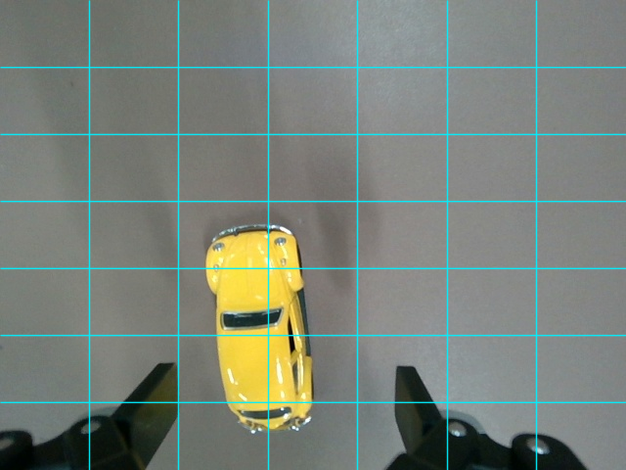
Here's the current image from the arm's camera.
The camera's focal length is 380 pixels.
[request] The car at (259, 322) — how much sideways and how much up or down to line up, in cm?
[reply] 1.4 centimetres left, 2.0 centimetres up.
